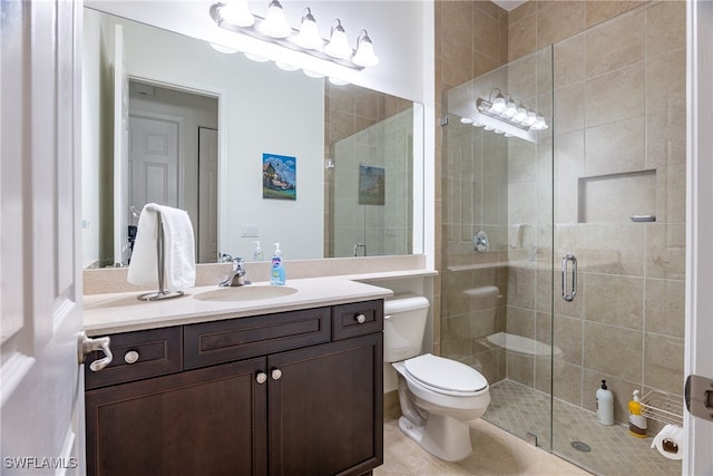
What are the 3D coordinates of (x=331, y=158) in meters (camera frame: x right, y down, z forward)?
(-0.15, -0.48, 2.07)

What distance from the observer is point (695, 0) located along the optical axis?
0.51 meters

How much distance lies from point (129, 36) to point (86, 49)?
20 centimetres

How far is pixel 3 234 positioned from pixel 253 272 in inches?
57.7

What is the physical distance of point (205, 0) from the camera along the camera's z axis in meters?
1.59

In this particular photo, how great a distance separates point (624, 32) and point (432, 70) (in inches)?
43.4

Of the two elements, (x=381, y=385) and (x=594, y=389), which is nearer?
(x=381, y=385)

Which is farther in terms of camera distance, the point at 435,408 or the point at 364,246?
the point at 364,246

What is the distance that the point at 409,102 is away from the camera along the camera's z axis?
7.59 feet

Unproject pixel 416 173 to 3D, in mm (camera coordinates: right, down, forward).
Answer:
(414, -449, 2371)

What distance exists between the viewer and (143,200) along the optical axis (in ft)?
4.95

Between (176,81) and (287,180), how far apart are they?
27.1 inches

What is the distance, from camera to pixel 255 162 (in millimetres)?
1820

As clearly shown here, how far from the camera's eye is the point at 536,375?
2223mm

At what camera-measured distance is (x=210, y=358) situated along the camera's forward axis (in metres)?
1.13

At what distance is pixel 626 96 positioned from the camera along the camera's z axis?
6.56 ft

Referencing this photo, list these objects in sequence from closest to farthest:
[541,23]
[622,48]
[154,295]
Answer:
[154,295]
[622,48]
[541,23]

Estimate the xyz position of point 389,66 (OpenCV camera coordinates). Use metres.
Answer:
(0.21, -1.10, 2.19)

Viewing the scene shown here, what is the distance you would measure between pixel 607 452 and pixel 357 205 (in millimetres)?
1893

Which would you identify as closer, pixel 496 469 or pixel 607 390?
pixel 496 469

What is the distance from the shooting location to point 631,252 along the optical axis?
1965mm

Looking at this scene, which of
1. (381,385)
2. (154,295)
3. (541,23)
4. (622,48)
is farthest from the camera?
(541,23)

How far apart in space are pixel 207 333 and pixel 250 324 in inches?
5.5
